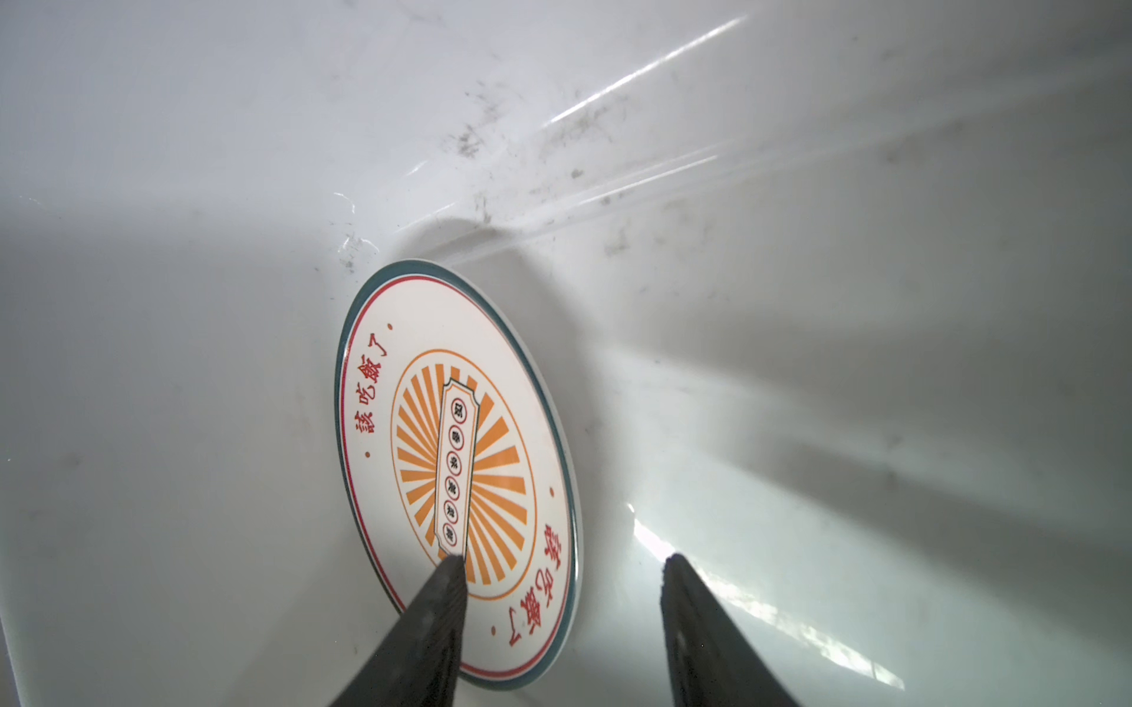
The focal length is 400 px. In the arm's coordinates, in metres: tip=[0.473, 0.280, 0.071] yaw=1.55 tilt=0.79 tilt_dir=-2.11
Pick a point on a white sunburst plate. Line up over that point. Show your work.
White sunburst plate: at (450, 435)
Where the gripper would land: (660, 496)
Offset right in the image ≈ -0.093 m
Offset up in the image ≈ 0.004 m
Image right, in the arm's axes = (cos(yaw), sin(yaw)) = (cos(1.55), sin(1.55)) = (0.021, 1.000)
Image up, in the arm's axes = (-sin(yaw), cos(yaw)) = (-1.000, 0.021)
Move = offset right × image right + offset up × image up = -0.093 × (0.021, 1.000) + 0.004 × (-1.000, 0.021) = (-0.006, -0.093) m
Target = tip + move = (0.473, 0.280) + (-0.006, -0.093) = (0.467, 0.187) m
Length of the move = √((-0.006)² + (-0.093)²) = 0.093 m
Already lined up (within 0.02 m)? 0.093 ≥ 0.02, so no
